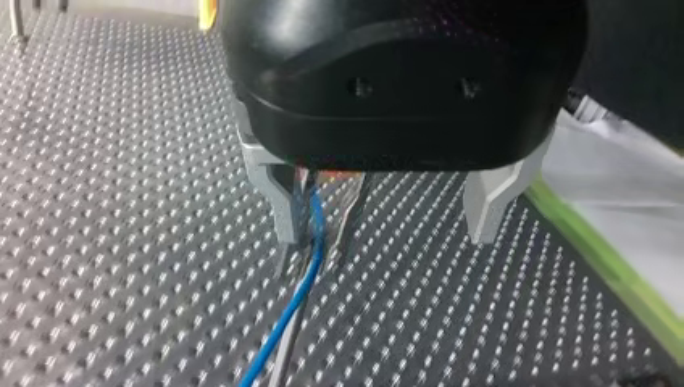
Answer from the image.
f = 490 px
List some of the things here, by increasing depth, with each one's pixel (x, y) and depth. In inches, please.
1. green tape strip: [615, 271], 19.0 in
2. white sheet: [629, 186], 25.9 in

